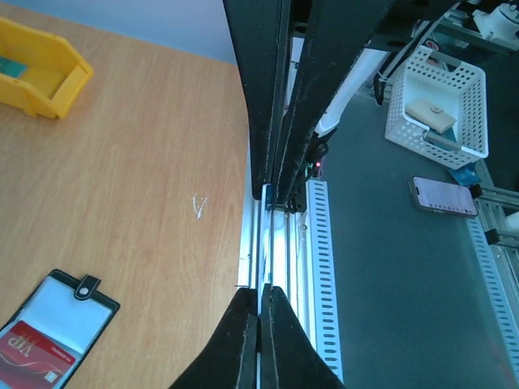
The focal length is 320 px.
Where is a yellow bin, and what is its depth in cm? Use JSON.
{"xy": [44, 76], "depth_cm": 56.5}
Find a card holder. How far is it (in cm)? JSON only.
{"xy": [67, 309], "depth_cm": 40.8}
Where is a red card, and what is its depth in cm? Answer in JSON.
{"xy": [33, 362], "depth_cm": 37.0}
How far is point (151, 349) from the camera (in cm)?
42.0
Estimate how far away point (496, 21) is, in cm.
109.7
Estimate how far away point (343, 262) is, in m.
0.561
